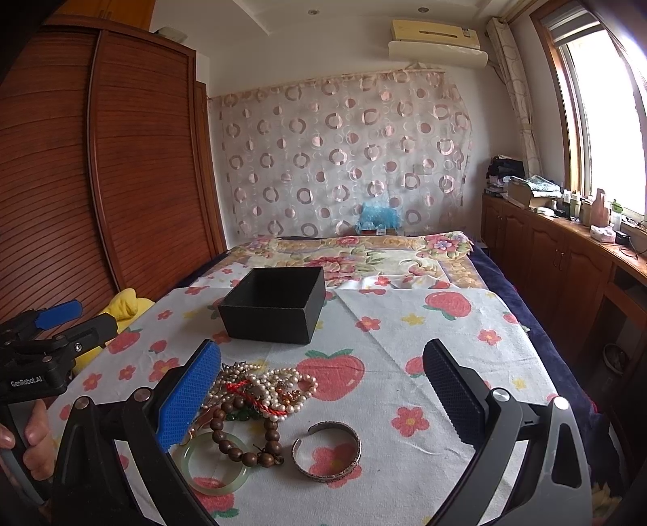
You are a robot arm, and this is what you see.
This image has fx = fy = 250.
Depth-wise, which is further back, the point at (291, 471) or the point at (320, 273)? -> point at (320, 273)
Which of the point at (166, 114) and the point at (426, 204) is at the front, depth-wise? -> point at (166, 114)
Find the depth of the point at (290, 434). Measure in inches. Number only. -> 7.8
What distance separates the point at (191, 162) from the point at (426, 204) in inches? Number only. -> 71.8
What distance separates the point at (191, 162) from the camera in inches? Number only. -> 46.2
